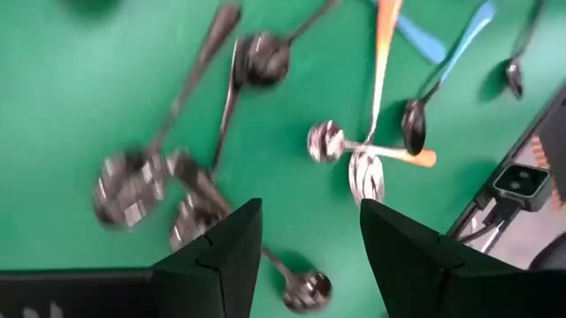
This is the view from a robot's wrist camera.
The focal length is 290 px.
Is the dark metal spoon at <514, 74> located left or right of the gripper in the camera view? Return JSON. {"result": "right"}
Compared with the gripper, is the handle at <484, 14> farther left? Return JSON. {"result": false}
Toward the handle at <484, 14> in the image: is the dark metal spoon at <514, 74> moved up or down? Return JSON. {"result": "up"}
